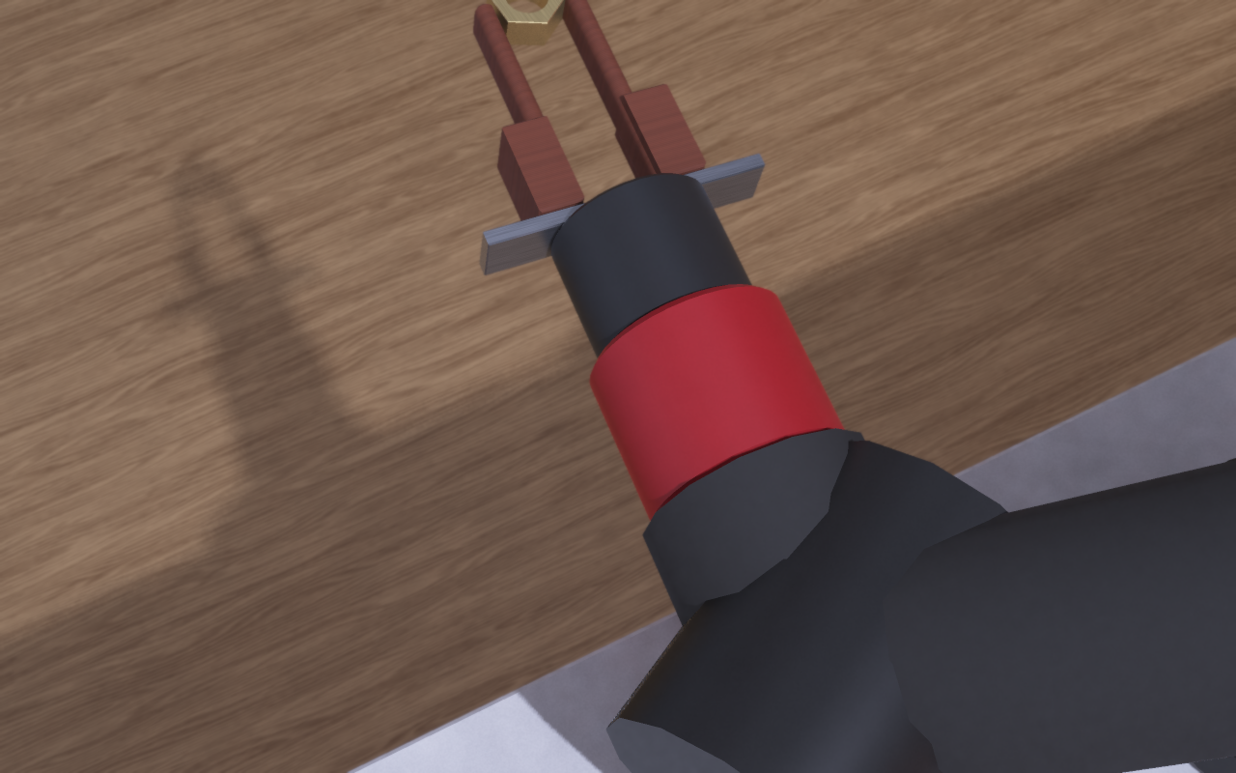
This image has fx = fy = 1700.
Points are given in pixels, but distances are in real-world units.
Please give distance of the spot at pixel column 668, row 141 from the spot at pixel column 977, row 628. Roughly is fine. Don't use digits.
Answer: twenty-two centimetres
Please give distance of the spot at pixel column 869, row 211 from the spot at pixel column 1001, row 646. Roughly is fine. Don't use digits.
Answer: one hundred thirty-six centimetres
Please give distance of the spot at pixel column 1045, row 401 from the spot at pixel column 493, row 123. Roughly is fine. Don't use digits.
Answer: sixty-six centimetres
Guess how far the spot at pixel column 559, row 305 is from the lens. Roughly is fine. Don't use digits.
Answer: one hundred seventy-five centimetres
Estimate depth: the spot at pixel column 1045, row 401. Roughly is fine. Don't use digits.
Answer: one hundred sixty-nine centimetres
